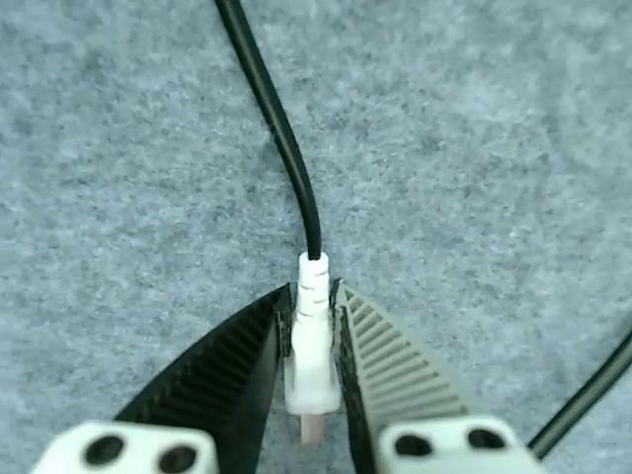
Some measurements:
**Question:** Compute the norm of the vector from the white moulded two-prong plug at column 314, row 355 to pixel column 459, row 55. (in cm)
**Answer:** 8.0

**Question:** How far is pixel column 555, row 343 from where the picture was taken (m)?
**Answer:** 0.130

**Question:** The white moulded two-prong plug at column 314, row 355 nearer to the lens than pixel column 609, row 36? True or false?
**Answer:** false

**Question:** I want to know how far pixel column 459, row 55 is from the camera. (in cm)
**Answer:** 9.6

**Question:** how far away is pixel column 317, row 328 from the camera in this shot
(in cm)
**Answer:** 11.7

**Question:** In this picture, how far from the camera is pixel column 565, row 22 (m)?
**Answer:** 0.093

